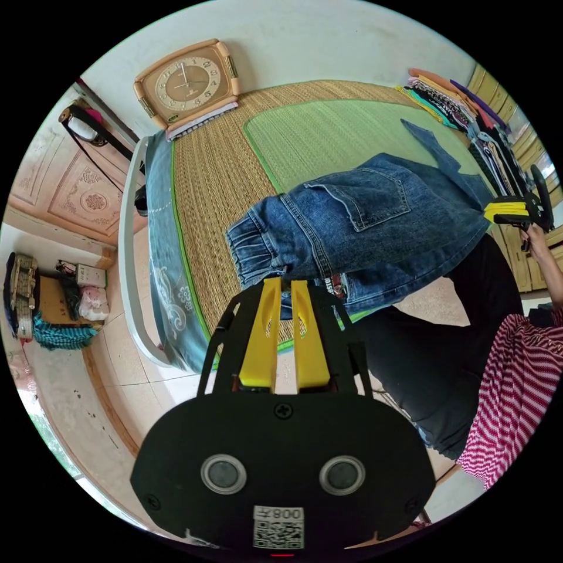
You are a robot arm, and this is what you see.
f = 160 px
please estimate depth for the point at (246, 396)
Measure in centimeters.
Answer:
5 centimeters.
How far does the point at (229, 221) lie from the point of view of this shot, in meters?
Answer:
0.33 meters.
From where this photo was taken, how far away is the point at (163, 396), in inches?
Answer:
33 inches.
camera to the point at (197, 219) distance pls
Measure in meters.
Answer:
0.33 meters.
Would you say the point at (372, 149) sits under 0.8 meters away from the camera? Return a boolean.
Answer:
True
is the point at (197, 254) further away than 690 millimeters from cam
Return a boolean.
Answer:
False
